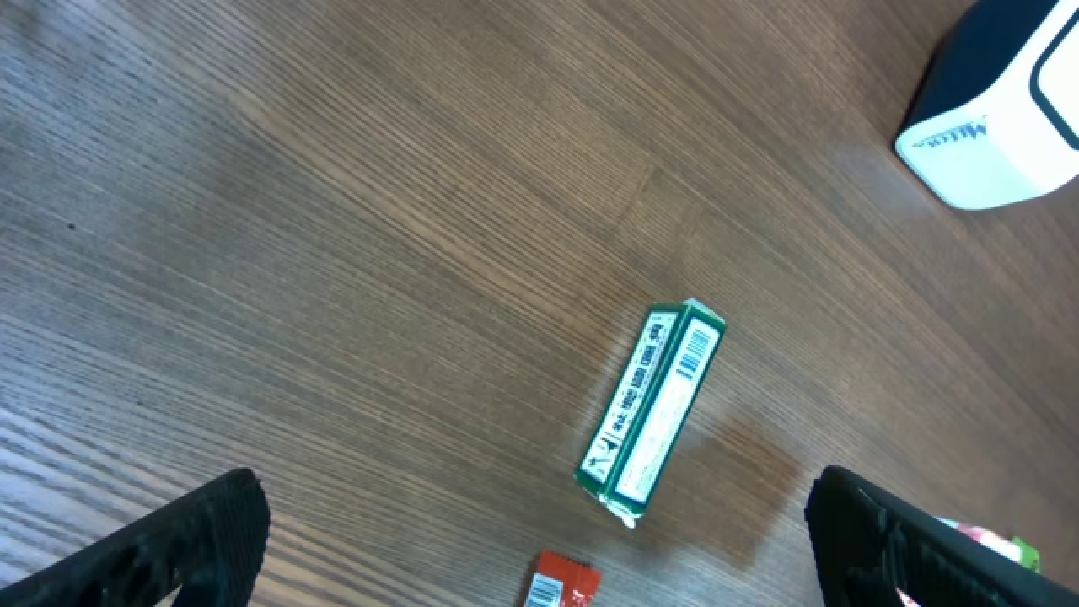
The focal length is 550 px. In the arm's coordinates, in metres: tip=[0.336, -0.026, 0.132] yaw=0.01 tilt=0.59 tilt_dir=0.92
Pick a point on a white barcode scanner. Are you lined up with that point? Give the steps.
White barcode scanner: pixel (987, 144)
Spot straight below the gripper: (405, 383)
Offset right in the image: about 0.315 m
Offset up in the image: about 0.128 m
Image right, in the arm's axes = (cos(yaw), sin(yaw)) = (cos(0.01), sin(0.01)) = (1.000, 0.010)
Image up, in the arm's axes = (-sin(yaw), cos(yaw)) = (-0.010, 1.000)
Move = offset right * image right + offset up * image up = 0.315 * (1.000, 0.010) + 0.128 * (-0.010, 1.000) = (0.314, 0.131) m
New position = tip + move = (0.336, -0.026) + (0.314, 0.131) = (0.650, 0.105) m
Distance to move = sqrt(0.314^2 + 0.131^2) = 0.340 m
Lined up (within 0.02 m)? 0.340 >= 0.02, so no
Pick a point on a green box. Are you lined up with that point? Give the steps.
Green box: pixel (624, 462)
Spot straight below the gripper: (405, 383)
Offset right in the image: about 0.089 m
Offset up in the image: about -0.034 m
Image right, in the arm's axes = (cos(yaw), sin(yaw)) = (cos(0.01), sin(0.01)) = (1.000, 0.010)
Image up, in the arm's axes = (-sin(yaw), cos(yaw)) = (-0.010, 1.000)
Move = offset right * image right + offset up * image up = 0.089 * (1.000, 0.010) + (-0.034) * (-0.010, 1.000) = (0.089, -0.033) m
New position = tip + move = (0.336, -0.026) + (0.089, -0.033) = (0.425, -0.059) m
Distance to move = sqrt(0.089^2 + (-0.033)^2) = 0.095 m
Lined up (within 0.02 m)? 0.095 >= 0.02, so no
